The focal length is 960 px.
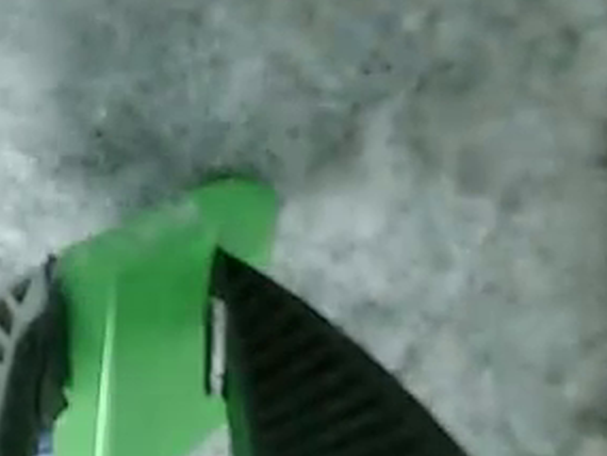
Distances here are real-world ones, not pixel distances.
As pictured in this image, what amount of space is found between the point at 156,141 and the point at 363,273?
0.040 meters

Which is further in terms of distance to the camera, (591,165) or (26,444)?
(591,165)

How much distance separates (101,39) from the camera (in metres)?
0.132

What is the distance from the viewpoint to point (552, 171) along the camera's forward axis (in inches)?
5.95

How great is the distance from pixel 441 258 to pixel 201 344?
0.146 feet

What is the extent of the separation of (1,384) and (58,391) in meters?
0.018

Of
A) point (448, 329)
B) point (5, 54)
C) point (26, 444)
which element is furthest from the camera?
point (448, 329)

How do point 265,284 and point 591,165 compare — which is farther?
point 591,165

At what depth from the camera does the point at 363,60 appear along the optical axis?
5.45 inches

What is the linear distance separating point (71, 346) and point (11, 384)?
1.9 cm

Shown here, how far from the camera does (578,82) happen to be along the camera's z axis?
0.473ft

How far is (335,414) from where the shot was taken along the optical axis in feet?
0.327

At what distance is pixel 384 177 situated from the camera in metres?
0.149

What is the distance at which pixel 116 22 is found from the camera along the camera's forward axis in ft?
0.430

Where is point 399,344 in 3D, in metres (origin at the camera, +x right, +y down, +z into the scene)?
(0.016, 0.019, 0.165)

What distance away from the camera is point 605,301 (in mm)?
165

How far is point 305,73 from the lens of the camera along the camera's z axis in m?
0.138

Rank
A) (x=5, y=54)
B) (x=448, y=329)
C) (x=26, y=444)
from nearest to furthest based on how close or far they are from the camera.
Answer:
(x=26, y=444) < (x=5, y=54) < (x=448, y=329)

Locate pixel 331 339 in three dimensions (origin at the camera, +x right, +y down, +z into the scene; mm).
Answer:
(3, 13, 111)

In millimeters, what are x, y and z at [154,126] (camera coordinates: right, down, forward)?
(-22, -15, 140)

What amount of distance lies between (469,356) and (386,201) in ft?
0.111

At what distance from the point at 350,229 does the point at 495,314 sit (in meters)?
0.030
